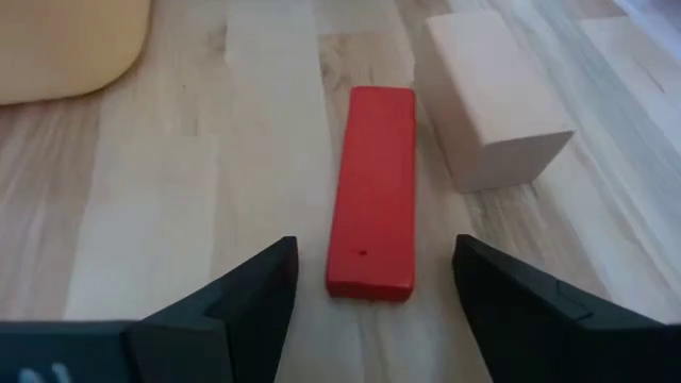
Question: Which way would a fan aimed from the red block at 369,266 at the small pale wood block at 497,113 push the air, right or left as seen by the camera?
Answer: Right

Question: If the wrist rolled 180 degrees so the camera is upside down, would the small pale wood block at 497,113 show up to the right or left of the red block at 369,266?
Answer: Left

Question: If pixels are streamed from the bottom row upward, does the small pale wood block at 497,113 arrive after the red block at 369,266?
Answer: Yes

